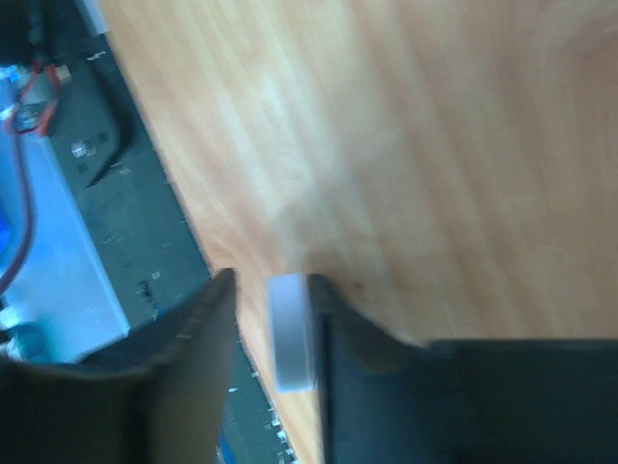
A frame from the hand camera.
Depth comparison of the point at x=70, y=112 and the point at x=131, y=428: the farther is the point at x=70, y=112.
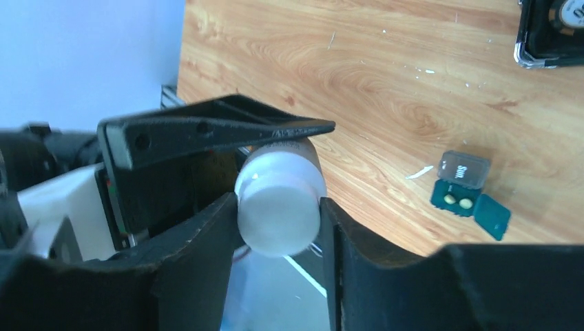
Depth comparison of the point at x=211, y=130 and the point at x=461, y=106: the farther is the point at x=461, y=106.
